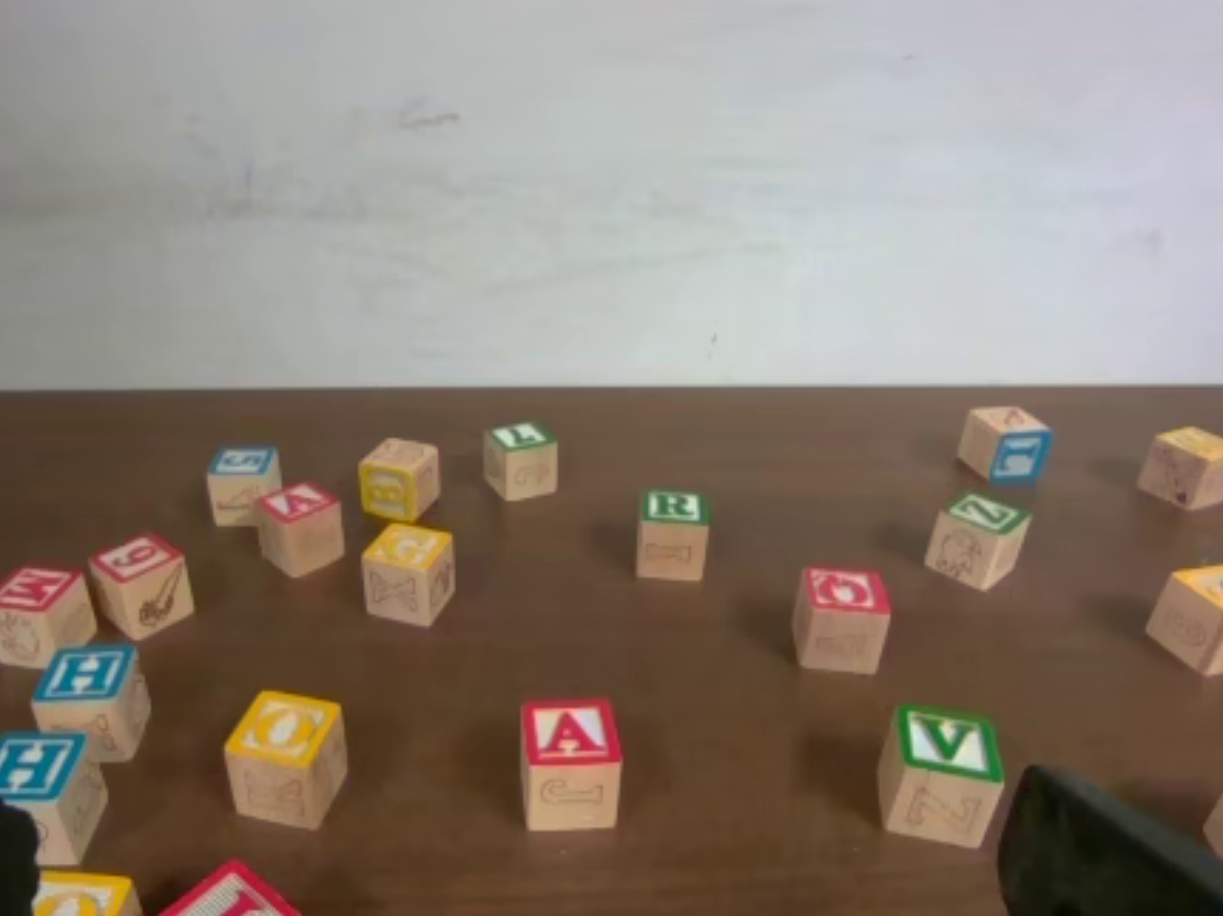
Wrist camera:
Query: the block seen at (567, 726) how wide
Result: Probably around 3.2 cm.
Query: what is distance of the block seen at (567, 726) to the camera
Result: Close to 30.5 cm.
